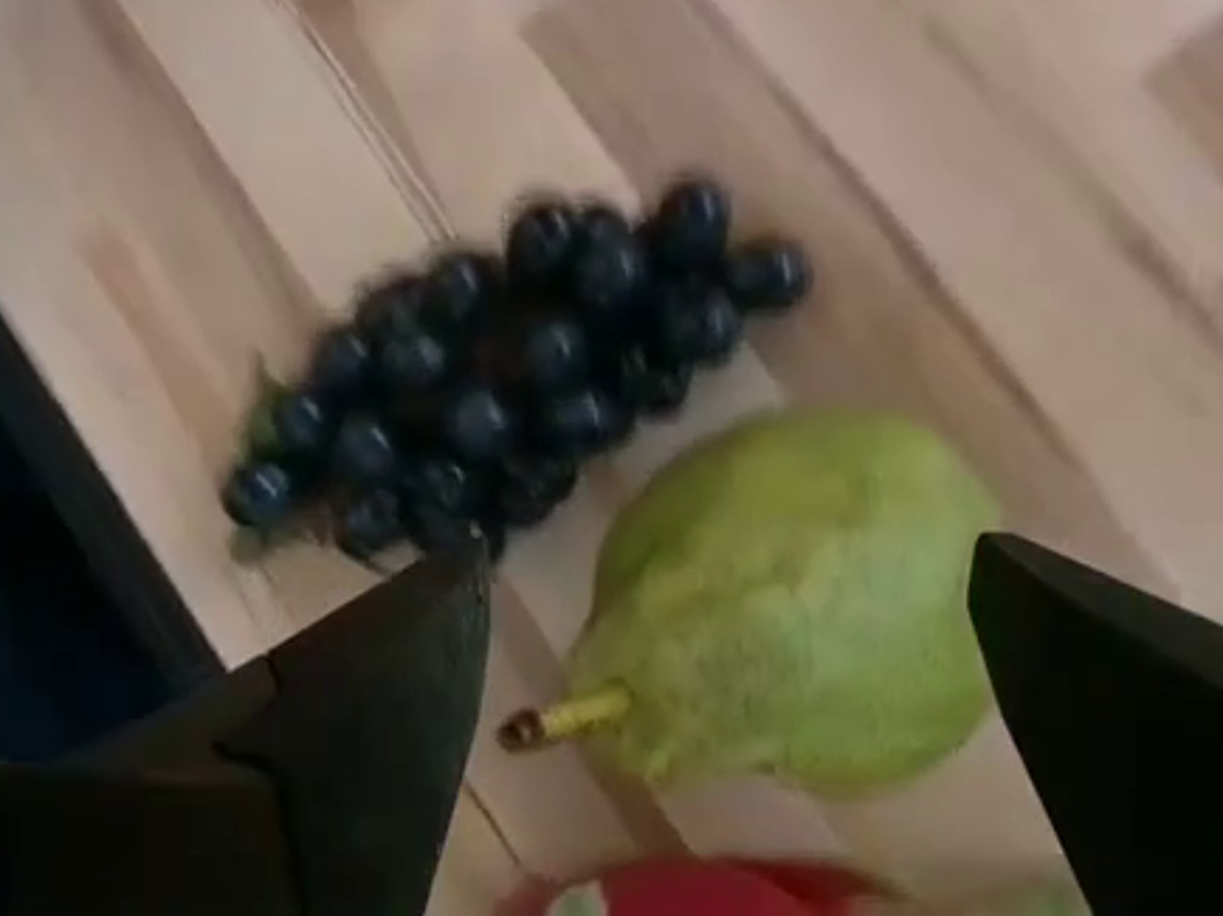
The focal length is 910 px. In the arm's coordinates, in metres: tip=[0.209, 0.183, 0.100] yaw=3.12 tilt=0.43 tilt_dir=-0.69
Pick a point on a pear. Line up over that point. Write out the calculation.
Pear: at (773, 655)
Where the gripper would land: (824, 490)
Gap right in the image ~ -0.004 m
Gap up in the image ~ -0.023 m
Image right, in the arm's axes = (cos(yaw), sin(yaw)) = (cos(3.12), sin(3.12)) = (-1.000, 0.022)
Image up, in the arm's axes = (-sin(yaw), cos(yaw)) = (-0.022, -1.000)
Move = gap right * image right + gap up * image up = -0.004 * (-1.000, 0.022) + (-0.023) * (-0.022, -1.000) = (0.005, 0.023) m
Target = tip + move = (0.209, 0.183) + (0.005, 0.023) = (0.214, 0.206) m
Distance to move = sqrt(0.005**2 + 0.023**2) = 0.024 m
Already lined up (within 0.02 m)? 0.024 >= 0.02, so no
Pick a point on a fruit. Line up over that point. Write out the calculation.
Fruit: at (767, 274)
Where the gripper would land: (824, 490)
Gap right in the image ~ -0.017 m
Gap up in the image ~ 0.039 m
Image right, in the arm's axes = (cos(yaw), sin(yaw)) = (cos(3.12), sin(3.12)) = (-1.000, 0.022)
Image up, in the arm's axes = (-sin(yaw), cos(yaw)) = (-0.022, -1.000)
Move = gap right * image right + gap up * image up = -0.017 * (-1.000, 0.022) + 0.039 * (-0.022, -1.000) = (0.016, -0.039) m
Target = tip + move = (0.209, 0.183) + (0.016, -0.039) = (0.225, 0.144) m
Distance to move = sqrt(0.016**2 + (-0.039)**2) = 0.042 m
Already lined up (within 0.02 m)? 0.042 >= 0.02, so no
